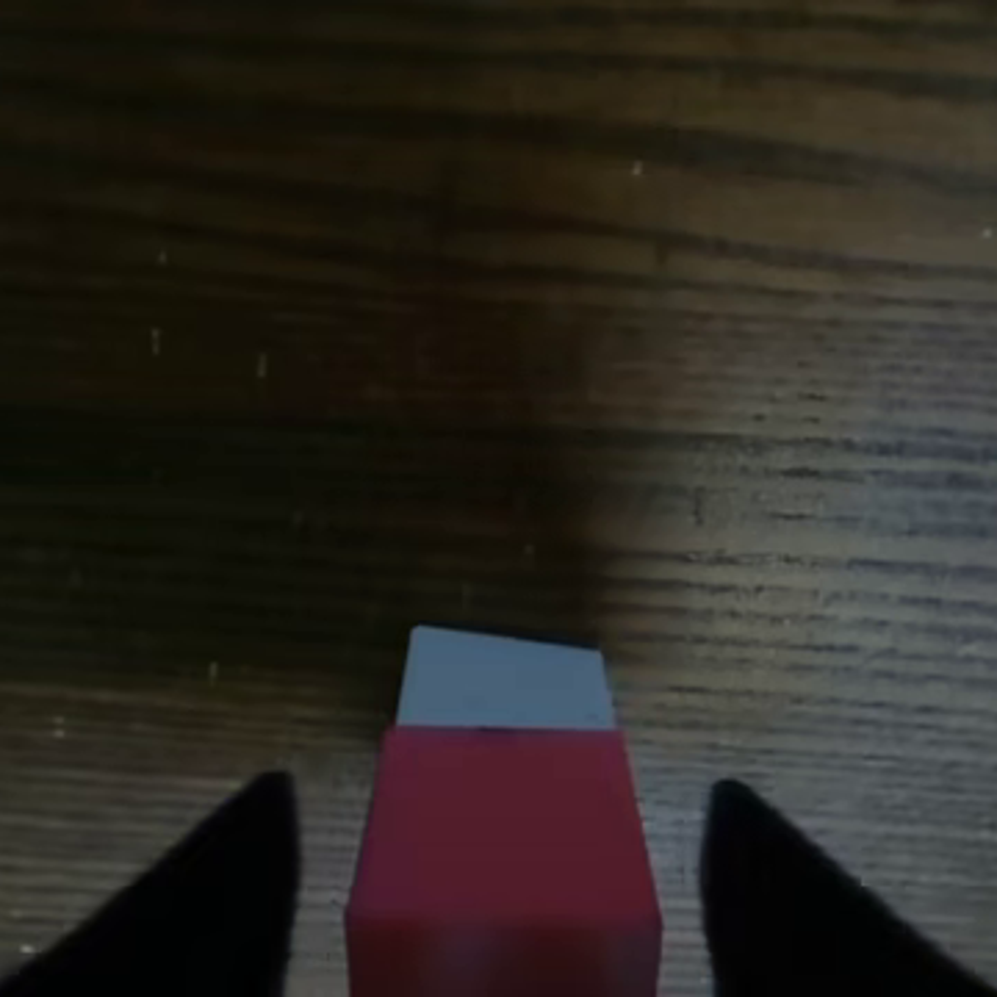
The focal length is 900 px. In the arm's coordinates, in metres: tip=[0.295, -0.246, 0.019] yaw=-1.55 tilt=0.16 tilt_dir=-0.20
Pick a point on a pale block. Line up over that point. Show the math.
Pale block: at (508, 679)
Going straight down, the gripper lands at: (488, 696)
Error right in the image: about 0.002 m
Error up in the image: about 0.009 m
Image right, in the arm's axes = (cos(yaw), sin(yaw)) = (cos(-1.55), sin(-1.55)) = (0.021, -1.000)
Image up, in the arm's axes = (-sin(yaw), cos(yaw)) = (1.000, 0.021)
Move = error right * image right + error up * image up = 0.002 * (0.021, -1.000) + 0.009 * (1.000, 0.021) = (0.009, -0.002) m
Goal = tip + move = (0.295, -0.246) + (0.009, -0.002) = (0.304, -0.248) m
Length of the move = sqrt(0.009^2 + (-0.002)^2) = 0.009 m
Lined up before the move (within 0.02 m)? 0.009 < 0.02, so yes
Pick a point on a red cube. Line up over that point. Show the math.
Red cube: at (508, 865)
Going straight down, the gripper lands at: (488, 696)
Error right in the image: about 0.001 m
Error up in the image: about 0.010 m, ignoring height (the point only appears below the landing spot because of the viewpoint)
Image right, in the arm's axes = (cos(yaw), sin(yaw)) = (cos(-1.55), sin(-1.55)) = (0.021, -1.000)
Image up, in the arm's axes = (-sin(yaw), cos(yaw)) = (1.000, 0.021)
Move = error right * image right + error up * image up = 0.001 * (0.021, -1.000) + 0.010 * (1.000, 0.021) = (0.010, -0.001) m
Goal = tip + move = (0.295, -0.246) + (0.010, -0.001) = (0.305, -0.247) m
Length of the move = sqrt(0.010^2 + (-0.001)^2) = 0.010 m
Lined up before the move (within 0.02 m)? 0.010 < 0.02, so yes
